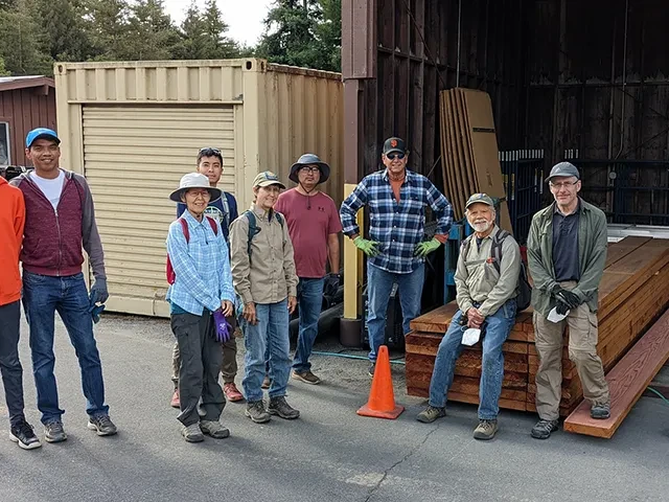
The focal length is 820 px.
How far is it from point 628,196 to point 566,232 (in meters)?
9.65

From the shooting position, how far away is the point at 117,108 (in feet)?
33.0

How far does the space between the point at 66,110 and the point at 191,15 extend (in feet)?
151

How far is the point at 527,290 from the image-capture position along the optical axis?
6.23 metres

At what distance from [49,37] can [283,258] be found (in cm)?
5243

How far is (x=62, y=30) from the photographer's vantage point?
55.1m

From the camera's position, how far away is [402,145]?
7.60 m

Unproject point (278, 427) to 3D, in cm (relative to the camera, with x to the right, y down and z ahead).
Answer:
(-43, 136, 632)

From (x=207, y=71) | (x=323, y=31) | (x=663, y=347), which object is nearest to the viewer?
(x=663, y=347)

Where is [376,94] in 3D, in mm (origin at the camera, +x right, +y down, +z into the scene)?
(459, -1687, 8801)

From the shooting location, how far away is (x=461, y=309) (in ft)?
20.6

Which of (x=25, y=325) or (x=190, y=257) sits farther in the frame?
(x=25, y=325)

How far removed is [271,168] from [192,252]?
11.8 ft

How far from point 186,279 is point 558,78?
1108 cm

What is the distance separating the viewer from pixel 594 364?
584cm

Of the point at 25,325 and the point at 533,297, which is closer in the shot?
the point at 533,297

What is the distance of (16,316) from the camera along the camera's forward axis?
19.1 feet

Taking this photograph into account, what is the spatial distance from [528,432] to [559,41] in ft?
35.0

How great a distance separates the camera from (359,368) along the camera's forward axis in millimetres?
8037

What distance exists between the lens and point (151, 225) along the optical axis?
396 inches

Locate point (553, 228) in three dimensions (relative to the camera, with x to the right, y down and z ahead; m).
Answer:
(1.62, -0.17, 5.96)

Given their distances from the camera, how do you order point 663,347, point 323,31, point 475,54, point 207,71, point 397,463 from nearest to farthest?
point 397,463, point 663,347, point 207,71, point 475,54, point 323,31

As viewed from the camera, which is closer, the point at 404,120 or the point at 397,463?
the point at 397,463
